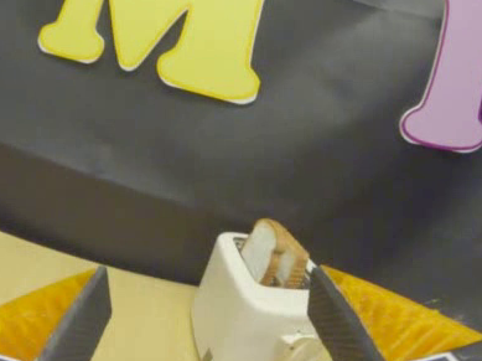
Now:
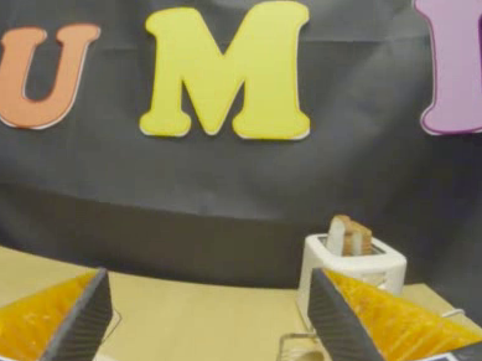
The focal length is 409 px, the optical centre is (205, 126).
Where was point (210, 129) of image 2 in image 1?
[126, 63]
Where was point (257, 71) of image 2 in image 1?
[208, 0]
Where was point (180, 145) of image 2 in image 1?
[83, 76]
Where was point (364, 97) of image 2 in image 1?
[339, 72]
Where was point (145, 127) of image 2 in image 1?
[45, 42]
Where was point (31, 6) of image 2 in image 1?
out of view
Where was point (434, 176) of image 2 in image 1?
[390, 188]
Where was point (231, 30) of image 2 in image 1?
out of view
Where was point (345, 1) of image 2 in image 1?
out of view
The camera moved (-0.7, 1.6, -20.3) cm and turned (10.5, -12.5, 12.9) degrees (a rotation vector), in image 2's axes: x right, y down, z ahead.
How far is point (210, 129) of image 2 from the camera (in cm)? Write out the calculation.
Same point in image 1: (126, 63)
Lens distortion: too large to triangulate
Estimated depth ≈ 82.2 cm
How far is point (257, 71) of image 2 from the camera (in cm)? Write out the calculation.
Same point in image 1: (208, 0)
Lens distortion: too large to triangulate
Estimated depth ≈ 80.1 cm
